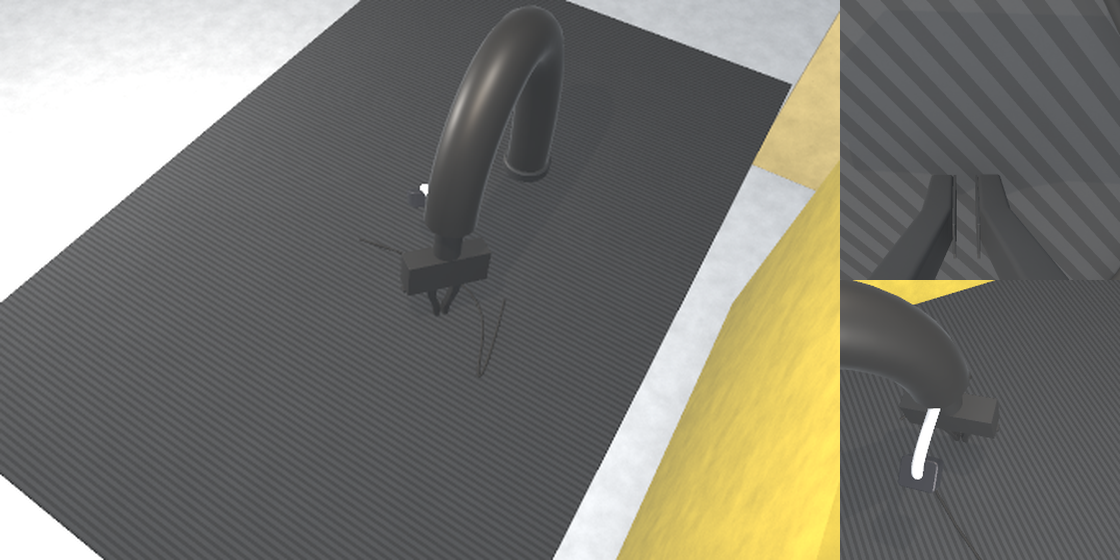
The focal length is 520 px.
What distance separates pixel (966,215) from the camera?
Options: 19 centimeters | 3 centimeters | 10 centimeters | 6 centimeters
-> 19 centimeters
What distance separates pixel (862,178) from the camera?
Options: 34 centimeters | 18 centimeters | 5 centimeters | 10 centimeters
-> 18 centimeters
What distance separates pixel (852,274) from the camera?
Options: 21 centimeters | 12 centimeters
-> 21 centimeters
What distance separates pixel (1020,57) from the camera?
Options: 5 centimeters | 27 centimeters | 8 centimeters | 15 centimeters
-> 15 centimeters
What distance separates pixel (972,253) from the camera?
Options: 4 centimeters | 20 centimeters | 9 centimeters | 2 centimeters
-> 20 centimeters
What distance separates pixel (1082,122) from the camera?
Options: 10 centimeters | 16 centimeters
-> 16 centimeters
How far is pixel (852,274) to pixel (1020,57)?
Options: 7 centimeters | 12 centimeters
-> 12 centimeters
